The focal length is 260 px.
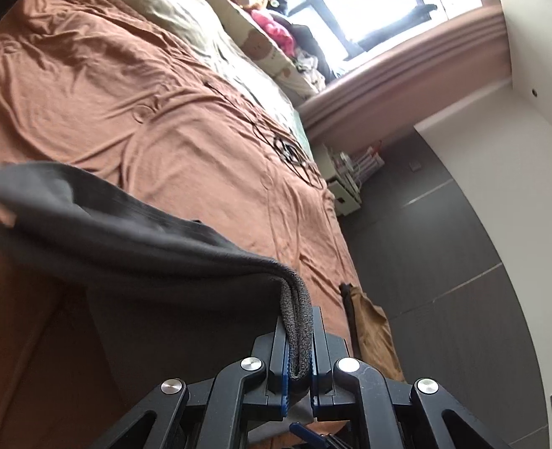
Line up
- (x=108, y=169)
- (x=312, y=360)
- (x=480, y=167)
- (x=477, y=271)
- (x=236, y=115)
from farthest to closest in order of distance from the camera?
(x=480, y=167)
(x=477, y=271)
(x=236, y=115)
(x=108, y=169)
(x=312, y=360)

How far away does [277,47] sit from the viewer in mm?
1333

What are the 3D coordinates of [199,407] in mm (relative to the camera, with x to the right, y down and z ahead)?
(-23, 52, 59)

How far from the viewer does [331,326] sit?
23.50 inches

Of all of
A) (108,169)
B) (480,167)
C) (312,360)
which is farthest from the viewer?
(480,167)

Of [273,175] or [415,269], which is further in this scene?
[415,269]

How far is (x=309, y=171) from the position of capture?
39.81 inches

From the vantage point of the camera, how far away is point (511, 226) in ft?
3.65

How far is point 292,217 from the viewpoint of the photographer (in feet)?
2.37

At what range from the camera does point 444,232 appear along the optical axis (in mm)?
1422

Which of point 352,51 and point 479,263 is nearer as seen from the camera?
point 479,263

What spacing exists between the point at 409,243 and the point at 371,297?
442 mm

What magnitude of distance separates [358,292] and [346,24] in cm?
224.8

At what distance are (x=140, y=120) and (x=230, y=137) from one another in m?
0.26

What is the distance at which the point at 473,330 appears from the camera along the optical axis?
3.557 ft

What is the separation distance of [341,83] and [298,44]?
16.73 inches

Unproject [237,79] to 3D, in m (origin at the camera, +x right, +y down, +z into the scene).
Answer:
(-0.164, -0.590, 0.933)

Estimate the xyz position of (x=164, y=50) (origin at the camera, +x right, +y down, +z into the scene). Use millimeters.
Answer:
(-324, -499, 567)

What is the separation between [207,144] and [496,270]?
1.62 meters

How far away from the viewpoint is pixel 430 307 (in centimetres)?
131.9

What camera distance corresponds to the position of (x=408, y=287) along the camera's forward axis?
1.46m

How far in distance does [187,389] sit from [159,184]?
39.5cm

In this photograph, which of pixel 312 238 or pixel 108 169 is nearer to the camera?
pixel 108 169
